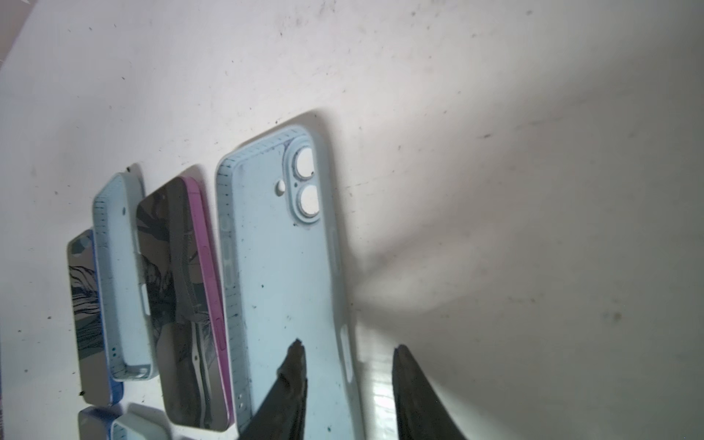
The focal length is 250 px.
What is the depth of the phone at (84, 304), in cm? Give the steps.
Actual size ≈ 14.9 cm
Edge pixels: (72, 240), (105, 406)
Size in pixels = √((105 − 72)² + (406 − 240)²) = 169 px
Depth = focal length × actual size ÷ size in pixels = 250 × 14.9 ÷ 169 = 22.0 cm
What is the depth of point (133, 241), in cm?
19.2
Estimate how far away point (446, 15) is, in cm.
9.3
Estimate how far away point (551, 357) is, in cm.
7.9
